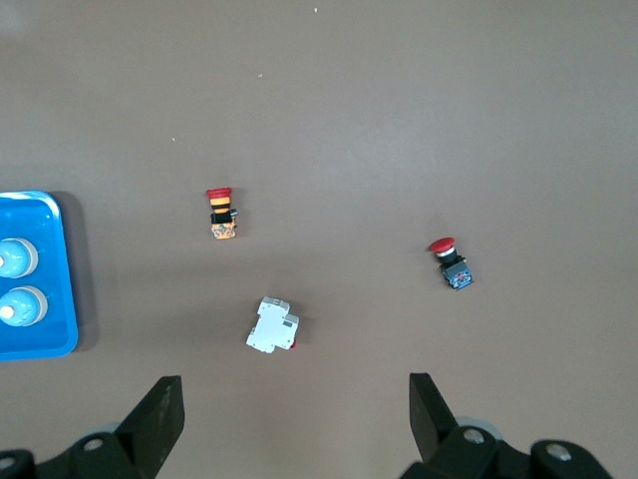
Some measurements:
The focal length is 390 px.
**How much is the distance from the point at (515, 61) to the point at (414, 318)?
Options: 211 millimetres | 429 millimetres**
429 millimetres

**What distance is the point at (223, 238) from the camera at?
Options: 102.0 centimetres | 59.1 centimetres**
59.1 centimetres

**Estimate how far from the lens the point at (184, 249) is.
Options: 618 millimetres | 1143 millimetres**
618 millimetres

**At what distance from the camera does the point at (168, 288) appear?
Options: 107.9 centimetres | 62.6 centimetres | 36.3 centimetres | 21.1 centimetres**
62.6 centimetres

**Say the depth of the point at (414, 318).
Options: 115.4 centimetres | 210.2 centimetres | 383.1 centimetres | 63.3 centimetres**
63.3 centimetres

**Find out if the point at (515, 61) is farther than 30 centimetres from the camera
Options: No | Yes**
Yes

